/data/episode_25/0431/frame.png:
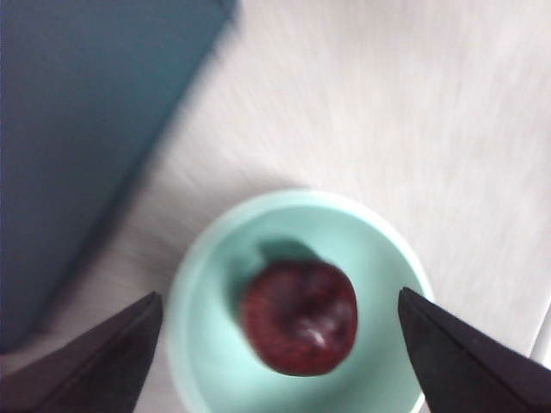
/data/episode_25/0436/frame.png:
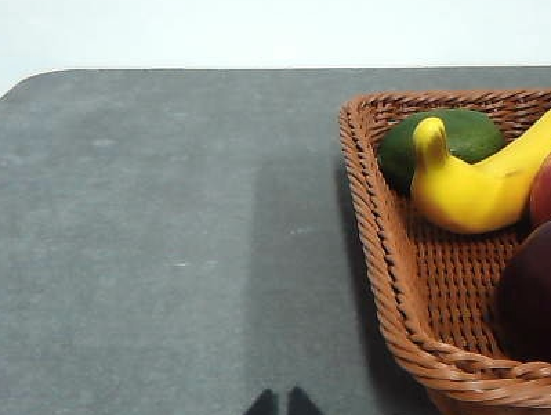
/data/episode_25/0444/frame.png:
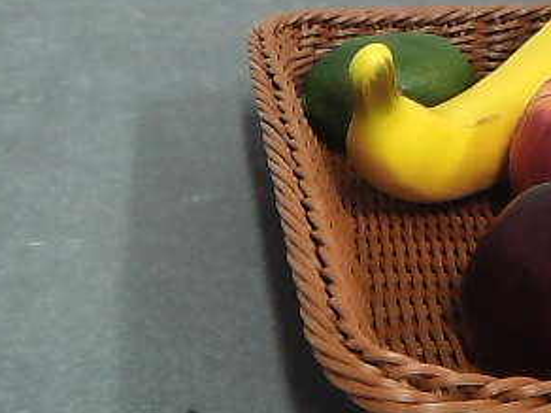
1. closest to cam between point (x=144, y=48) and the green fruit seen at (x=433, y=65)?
the green fruit seen at (x=433, y=65)
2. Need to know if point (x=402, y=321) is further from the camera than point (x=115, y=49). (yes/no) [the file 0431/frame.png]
no
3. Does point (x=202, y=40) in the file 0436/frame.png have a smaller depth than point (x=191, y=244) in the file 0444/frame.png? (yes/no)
no
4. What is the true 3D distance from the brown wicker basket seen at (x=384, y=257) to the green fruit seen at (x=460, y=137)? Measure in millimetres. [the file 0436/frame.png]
160 mm
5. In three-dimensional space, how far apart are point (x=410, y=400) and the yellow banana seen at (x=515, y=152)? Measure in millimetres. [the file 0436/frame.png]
173 mm
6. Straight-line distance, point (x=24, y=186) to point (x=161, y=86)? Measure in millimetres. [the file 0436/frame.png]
243 mm
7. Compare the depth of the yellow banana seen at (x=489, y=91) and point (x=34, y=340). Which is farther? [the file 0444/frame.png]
the yellow banana seen at (x=489, y=91)
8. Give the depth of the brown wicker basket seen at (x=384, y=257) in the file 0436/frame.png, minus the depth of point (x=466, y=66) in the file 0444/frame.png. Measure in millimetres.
-156 mm
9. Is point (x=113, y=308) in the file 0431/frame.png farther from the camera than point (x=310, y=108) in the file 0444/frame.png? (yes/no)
no
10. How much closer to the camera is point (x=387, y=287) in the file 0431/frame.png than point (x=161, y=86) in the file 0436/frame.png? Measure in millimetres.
460 mm
